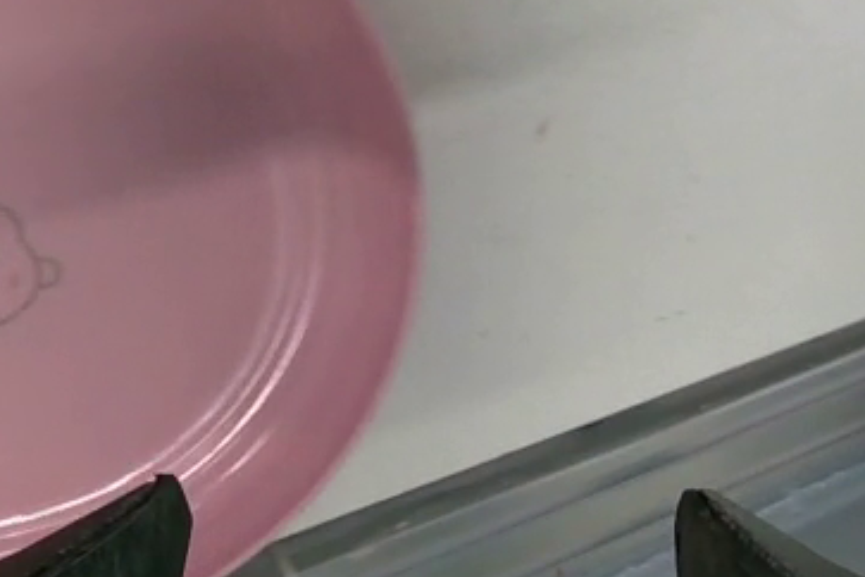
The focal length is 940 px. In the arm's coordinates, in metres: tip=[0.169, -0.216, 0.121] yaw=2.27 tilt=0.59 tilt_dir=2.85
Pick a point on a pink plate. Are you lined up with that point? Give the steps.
Pink plate: at (65, 160)
Spot straight below the gripper: (233, 257)
Error right in the picture ≈ -0.033 m
Error up in the picture ≈ 0.029 m
Picture right, in the arm's axes = (cos(yaw), sin(yaw)) = (cos(2.27), sin(2.27)) = (-0.644, 0.765)
Picture up, in the arm's axes = (-sin(yaw), cos(yaw)) = (-0.765, -0.644)
Move = error right × picture right + error up × picture up = -0.033 × (-0.644, 0.765) + 0.029 × (-0.765, -0.644) = (-0.001, -0.044) m
New position = tip + move = (0.169, -0.216) + (-0.001, -0.044) = (0.168, -0.260) m
Distance to move = √((-0.001)² + (-0.044)²) = 0.044 m
Lined up (within 0.02 m)? 0.044 ≥ 0.02, so no
